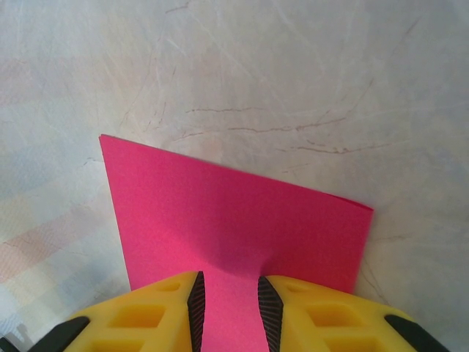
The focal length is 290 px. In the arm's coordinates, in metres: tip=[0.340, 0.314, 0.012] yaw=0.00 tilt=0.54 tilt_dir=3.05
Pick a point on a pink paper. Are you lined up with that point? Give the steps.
Pink paper: at (191, 214)
Spot straight below the gripper: (240, 279)
Offset right in the picture ~ -0.019 m
Offset up in the picture ~ 0.020 m
Picture right, in the arm's axes = (cos(yaw), sin(yaw)) = (cos(0.00), sin(0.00)) = (1.000, 0.000)
Picture up, in the arm's axes = (-sin(yaw), cos(yaw)) = (0.000, 1.000)
Move = offset right * picture right + offset up * picture up = -0.019 * (1.000, 0.000) + 0.020 * (0.000, 1.000) = (-0.019, 0.020) m
Goal = tip + move = (0.340, 0.314) + (-0.019, 0.020) = (0.321, 0.334) m
Length of the move = sqrt((-0.019)**2 + 0.020**2) = 0.028 m
Lined up (within 0.02 m)? 0.028 >= 0.02, so no
